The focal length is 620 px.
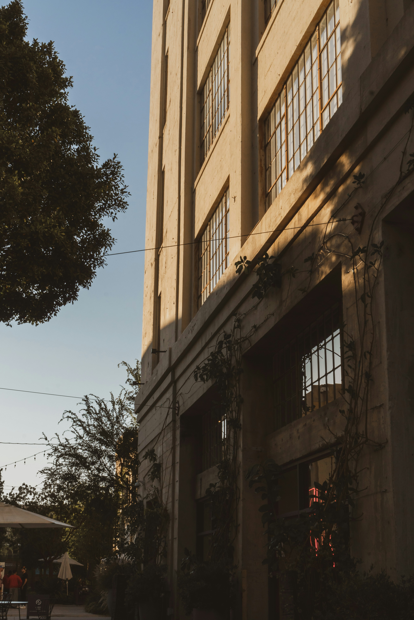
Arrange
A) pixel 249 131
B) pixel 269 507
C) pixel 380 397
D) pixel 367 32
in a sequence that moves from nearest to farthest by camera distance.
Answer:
pixel 380 397
pixel 367 32
pixel 269 507
pixel 249 131

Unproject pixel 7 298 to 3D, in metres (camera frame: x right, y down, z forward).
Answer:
(-4.02, -0.22, 12.54)

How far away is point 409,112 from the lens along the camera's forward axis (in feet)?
19.0

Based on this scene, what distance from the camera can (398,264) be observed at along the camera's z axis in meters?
6.00

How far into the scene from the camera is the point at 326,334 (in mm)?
8094

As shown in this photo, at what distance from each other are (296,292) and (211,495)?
4.44 meters

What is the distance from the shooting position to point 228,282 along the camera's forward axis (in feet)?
36.2

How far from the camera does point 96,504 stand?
26.9 metres

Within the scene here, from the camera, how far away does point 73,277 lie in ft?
42.4

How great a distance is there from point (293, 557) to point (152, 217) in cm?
1429

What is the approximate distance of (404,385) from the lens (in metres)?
5.66

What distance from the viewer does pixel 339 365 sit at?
24.6ft

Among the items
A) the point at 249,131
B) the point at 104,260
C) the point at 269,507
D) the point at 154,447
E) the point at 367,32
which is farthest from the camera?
the point at 154,447

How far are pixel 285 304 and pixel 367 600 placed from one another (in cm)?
434

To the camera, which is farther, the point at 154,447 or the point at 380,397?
the point at 154,447

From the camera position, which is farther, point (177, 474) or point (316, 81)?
point (177, 474)

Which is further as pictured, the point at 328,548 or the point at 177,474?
the point at 177,474

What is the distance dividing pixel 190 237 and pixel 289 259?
7.27 metres

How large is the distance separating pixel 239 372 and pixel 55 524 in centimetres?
691

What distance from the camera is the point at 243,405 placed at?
995 cm

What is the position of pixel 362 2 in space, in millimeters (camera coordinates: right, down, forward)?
(1776, -3511, 7086)

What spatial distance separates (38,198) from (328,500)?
843 cm

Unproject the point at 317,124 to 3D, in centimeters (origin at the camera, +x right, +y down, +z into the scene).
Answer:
(153, -257, 863)
